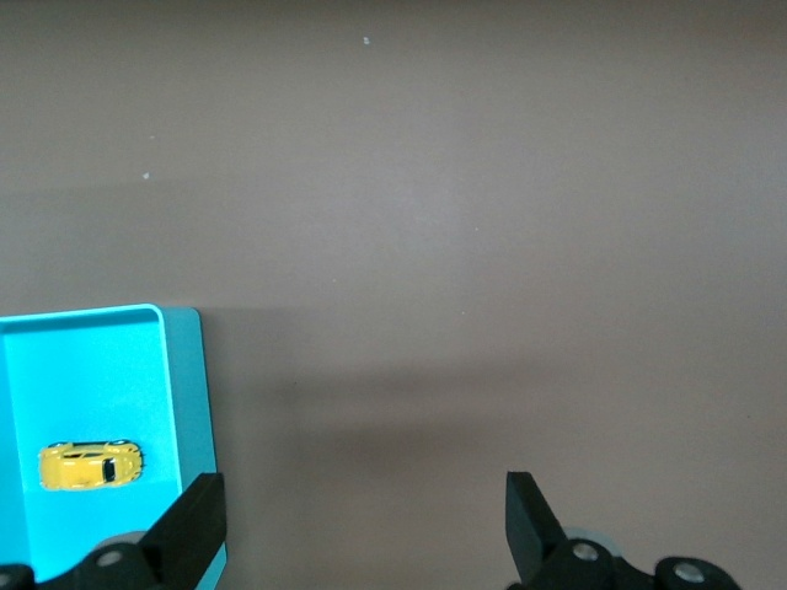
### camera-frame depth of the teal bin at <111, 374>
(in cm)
52.9 centimeters

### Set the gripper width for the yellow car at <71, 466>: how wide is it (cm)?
4.8 centimeters

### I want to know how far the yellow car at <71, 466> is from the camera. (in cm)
49.8 centimeters

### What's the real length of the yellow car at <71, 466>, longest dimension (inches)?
4.1 inches

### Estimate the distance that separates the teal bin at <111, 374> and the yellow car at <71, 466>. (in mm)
100 millimeters

